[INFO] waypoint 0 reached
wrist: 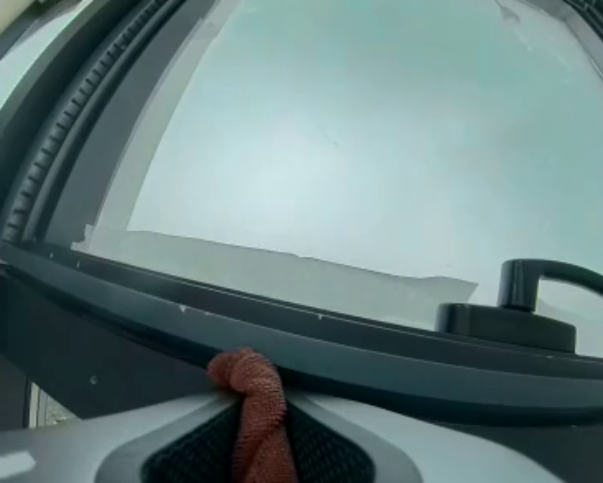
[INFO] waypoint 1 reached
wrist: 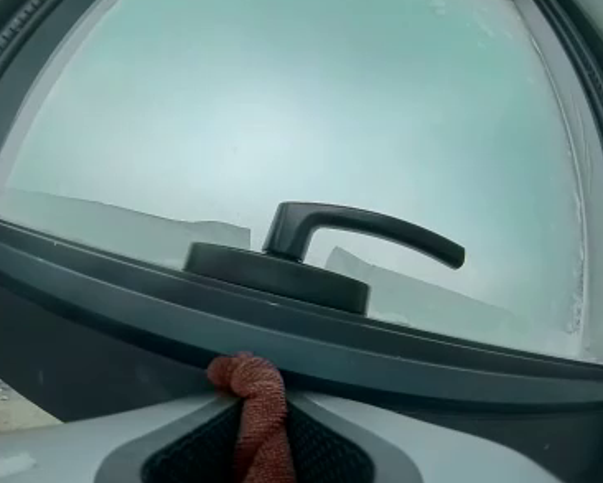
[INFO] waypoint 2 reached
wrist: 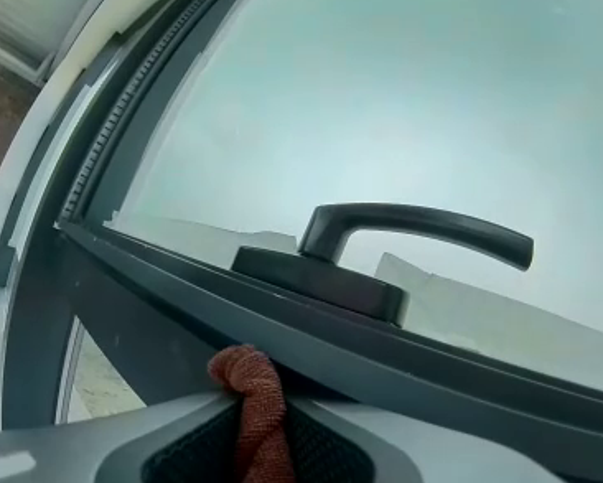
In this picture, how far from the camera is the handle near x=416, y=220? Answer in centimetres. 13
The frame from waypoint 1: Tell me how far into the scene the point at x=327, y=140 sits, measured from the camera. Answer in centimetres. 21
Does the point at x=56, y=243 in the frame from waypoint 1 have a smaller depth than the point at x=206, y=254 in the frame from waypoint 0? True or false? True.
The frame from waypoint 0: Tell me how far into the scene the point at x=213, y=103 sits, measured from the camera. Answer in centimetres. 26
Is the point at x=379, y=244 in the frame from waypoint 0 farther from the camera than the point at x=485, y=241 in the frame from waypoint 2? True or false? True.
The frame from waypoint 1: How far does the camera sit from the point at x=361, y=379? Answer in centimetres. 10
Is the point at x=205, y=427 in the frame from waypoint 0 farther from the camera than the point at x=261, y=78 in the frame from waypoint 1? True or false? False.
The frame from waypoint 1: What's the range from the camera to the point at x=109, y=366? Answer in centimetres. 10
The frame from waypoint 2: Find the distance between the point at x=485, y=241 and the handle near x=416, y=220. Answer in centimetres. 4
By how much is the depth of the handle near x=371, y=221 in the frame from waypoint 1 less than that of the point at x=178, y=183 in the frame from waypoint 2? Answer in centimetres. 15
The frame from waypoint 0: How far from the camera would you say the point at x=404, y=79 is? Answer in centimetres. 25
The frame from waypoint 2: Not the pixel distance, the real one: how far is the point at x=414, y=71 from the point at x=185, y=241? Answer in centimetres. 30
